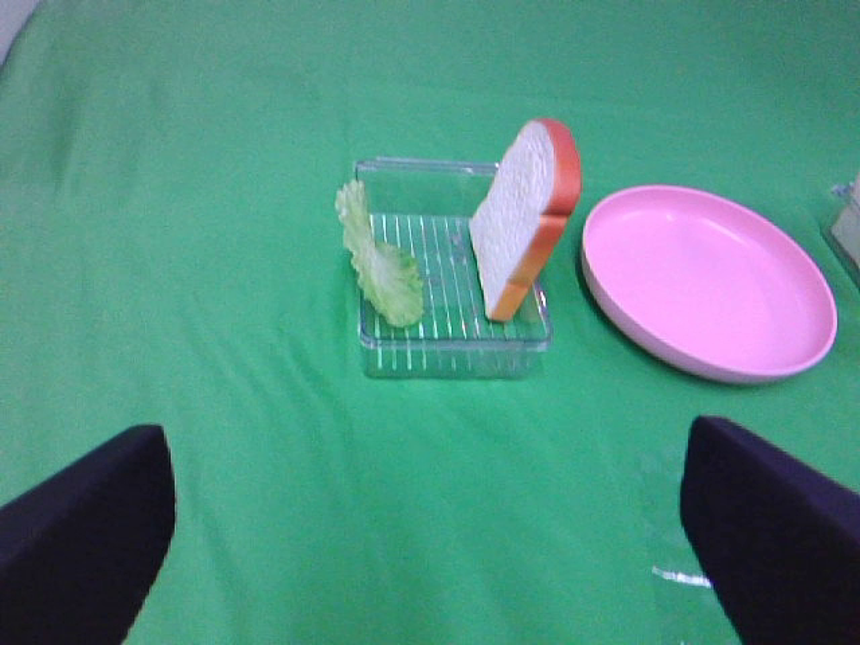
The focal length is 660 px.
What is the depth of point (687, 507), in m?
0.12
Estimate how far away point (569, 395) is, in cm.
48.1
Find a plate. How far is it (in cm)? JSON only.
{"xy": [688, 269], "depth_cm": 58.5}
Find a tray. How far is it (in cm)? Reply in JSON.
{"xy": [422, 200], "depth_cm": 58.4}
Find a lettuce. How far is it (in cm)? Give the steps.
Pixel: (390, 278)
Edge pixels: (336, 200), (419, 319)
Apparent span = sqrt((419 - 336)^2 + (319 - 200)^2) = 145 px
Physical span ≈ 11.0 cm
Distance from the camera = focal length * physical span / apparent span = 660 * 11.0 / 145 = 50.1 cm
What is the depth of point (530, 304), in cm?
49.2
